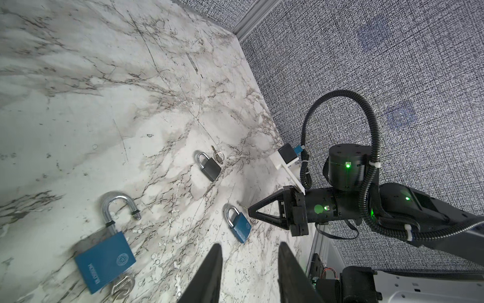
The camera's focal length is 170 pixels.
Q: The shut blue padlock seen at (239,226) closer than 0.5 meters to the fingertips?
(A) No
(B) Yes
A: B
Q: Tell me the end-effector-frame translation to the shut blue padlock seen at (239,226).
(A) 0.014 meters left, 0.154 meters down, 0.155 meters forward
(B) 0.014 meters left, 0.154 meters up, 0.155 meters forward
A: A
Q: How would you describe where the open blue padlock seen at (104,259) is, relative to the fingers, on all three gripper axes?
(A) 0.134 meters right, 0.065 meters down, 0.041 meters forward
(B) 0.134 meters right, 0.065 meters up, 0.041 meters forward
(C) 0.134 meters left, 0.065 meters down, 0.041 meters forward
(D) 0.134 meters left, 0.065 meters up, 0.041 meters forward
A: C
